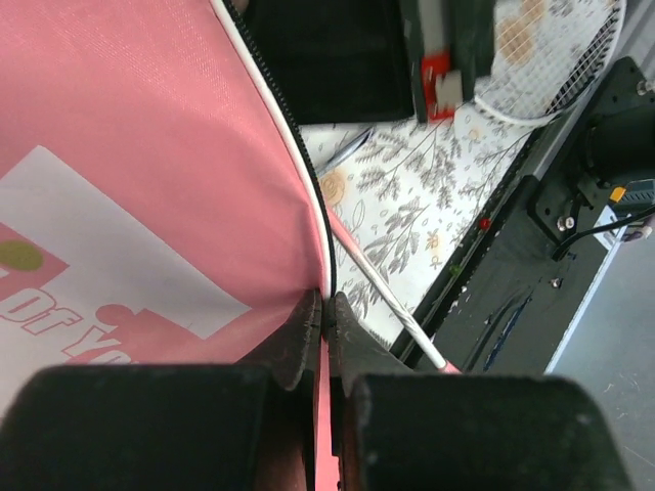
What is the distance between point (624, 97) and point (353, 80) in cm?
38.8

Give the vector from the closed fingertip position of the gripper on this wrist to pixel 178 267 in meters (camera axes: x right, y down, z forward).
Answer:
(-0.054, -0.012, -0.001)

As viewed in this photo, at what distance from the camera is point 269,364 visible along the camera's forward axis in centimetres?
8.1

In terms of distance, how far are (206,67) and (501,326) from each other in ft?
1.026

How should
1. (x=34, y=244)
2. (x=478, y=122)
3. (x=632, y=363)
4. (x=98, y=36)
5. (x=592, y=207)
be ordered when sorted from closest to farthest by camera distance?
1. (x=98, y=36)
2. (x=34, y=244)
3. (x=478, y=122)
4. (x=592, y=207)
5. (x=632, y=363)

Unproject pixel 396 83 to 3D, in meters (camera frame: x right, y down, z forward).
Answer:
(0.020, -0.050, 0.119)

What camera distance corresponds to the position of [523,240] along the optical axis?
346 mm

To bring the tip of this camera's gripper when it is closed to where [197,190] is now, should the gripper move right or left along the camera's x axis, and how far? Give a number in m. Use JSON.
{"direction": "left", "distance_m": 0.042}

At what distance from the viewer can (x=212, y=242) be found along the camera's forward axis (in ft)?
0.462

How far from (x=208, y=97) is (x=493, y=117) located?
28.4 centimetres

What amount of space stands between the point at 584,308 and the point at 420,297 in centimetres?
18.4

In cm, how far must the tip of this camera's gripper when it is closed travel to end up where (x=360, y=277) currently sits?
14.4

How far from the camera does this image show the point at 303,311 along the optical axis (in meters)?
0.120

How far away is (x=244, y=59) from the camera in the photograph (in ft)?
0.365

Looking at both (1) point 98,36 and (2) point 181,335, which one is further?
(2) point 181,335

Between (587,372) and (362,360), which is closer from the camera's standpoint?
(362,360)

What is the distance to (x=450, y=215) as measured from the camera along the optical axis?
0.319 metres

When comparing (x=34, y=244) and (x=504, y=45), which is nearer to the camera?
(x=34, y=244)

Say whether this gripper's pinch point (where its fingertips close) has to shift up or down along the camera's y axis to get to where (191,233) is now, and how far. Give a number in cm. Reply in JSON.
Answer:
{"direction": "up", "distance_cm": 2.5}

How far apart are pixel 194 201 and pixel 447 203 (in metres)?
0.233

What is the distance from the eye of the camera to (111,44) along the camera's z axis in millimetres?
111

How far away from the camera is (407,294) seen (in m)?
0.306

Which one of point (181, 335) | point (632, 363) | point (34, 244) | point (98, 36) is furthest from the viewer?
point (632, 363)

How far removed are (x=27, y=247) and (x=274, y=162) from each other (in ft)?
0.311

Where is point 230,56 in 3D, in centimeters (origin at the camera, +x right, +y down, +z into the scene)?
(-2.8, -5.4, 11.1)

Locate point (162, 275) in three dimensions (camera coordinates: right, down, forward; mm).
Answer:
(-63, 10, 151)

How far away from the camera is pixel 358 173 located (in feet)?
0.949
